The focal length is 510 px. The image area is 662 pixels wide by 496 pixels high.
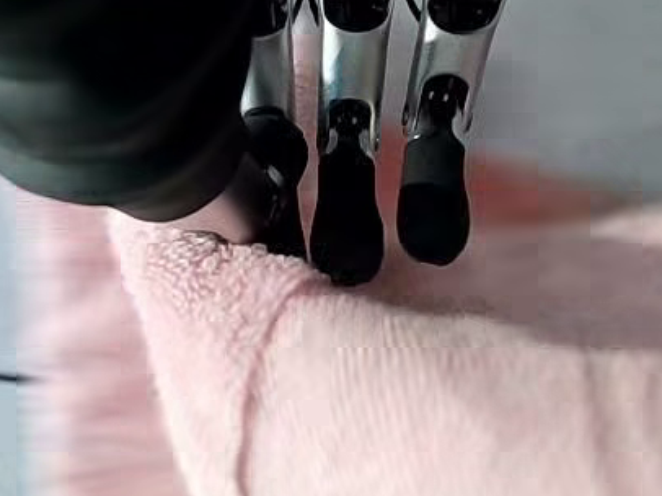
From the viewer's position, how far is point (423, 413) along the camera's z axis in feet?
0.345

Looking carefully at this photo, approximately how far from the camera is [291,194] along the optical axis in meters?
0.119

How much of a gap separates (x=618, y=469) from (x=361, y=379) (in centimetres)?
5.7

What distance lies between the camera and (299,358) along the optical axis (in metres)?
0.107

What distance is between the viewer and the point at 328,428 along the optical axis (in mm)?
106

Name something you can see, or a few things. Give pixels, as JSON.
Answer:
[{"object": "towel", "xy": [462, 446]}]

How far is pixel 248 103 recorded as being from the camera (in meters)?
0.119

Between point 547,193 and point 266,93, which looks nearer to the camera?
point 266,93

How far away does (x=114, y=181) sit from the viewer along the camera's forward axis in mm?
72

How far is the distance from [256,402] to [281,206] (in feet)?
0.139

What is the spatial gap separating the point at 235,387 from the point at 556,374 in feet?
0.251

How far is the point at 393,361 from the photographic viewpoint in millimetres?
108

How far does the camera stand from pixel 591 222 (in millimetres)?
261

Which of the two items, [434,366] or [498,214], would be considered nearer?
[434,366]

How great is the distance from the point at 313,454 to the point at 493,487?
0.036m

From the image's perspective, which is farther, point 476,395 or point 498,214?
point 498,214

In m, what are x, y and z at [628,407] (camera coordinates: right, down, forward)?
(0.070, 0.037, 0.125)

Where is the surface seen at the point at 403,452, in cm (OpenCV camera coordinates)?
(1.5, 4.1, 10.5)
